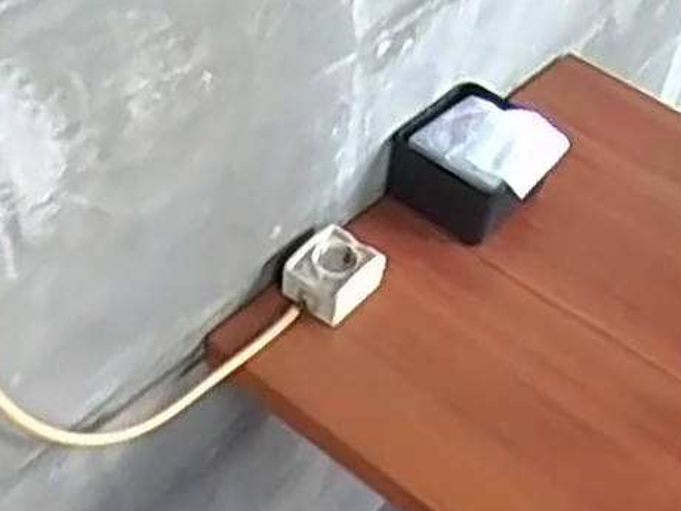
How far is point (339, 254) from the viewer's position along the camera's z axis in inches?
38.77

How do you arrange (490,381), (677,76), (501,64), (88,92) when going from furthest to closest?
1. (677,76)
2. (501,64)
3. (490,381)
4. (88,92)

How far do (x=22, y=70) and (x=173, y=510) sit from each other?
575mm

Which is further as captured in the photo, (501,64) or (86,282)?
(501,64)

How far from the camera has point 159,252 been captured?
833 millimetres

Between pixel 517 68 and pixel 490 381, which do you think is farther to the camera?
pixel 517 68

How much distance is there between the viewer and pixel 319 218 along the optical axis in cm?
101.1

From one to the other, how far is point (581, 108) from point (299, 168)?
1.524 ft

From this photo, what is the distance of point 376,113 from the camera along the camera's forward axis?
3.303ft

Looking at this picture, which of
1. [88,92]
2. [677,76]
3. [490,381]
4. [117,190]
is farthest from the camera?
[677,76]

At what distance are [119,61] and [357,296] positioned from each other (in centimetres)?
34.9

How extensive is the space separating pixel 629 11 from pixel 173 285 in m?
0.838

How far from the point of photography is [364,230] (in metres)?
1.056

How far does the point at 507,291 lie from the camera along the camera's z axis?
3.344ft

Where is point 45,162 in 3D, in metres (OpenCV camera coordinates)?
(-0.180, -0.057, 0.684)

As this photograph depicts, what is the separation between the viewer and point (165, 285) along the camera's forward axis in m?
0.863

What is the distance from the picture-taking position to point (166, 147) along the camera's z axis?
77.7cm

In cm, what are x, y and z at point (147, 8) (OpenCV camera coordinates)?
(-11.9, -15.3, 68.8)

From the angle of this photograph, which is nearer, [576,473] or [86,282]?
[86,282]

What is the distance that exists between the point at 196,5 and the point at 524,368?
442 mm

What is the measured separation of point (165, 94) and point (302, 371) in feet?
0.989

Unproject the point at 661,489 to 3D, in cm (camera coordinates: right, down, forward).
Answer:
(26.3, 19.2, 89.7)

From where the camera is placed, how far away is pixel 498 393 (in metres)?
0.957
